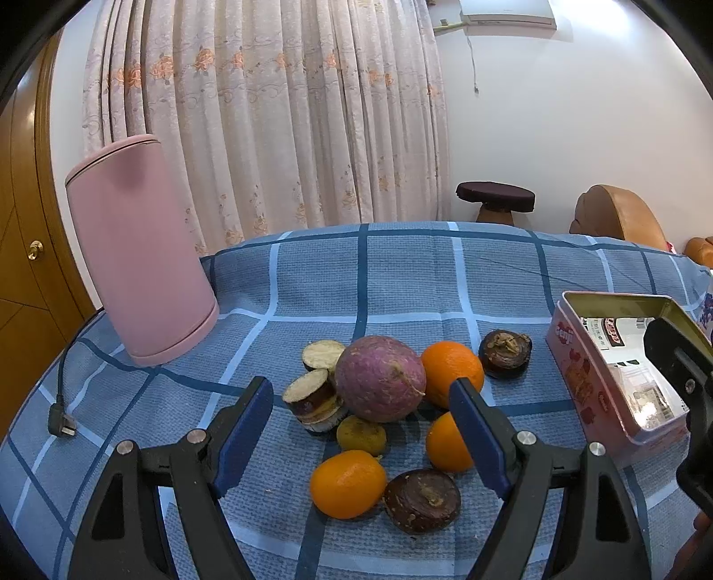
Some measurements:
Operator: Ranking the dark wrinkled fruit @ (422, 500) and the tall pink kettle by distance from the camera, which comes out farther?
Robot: the tall pink kettle
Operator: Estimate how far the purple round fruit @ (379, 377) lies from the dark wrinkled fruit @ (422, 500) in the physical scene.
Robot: roughly 6.5 cm
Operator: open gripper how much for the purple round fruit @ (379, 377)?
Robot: roughly 4.8 cm
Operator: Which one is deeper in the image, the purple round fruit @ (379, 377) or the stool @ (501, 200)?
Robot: the stool
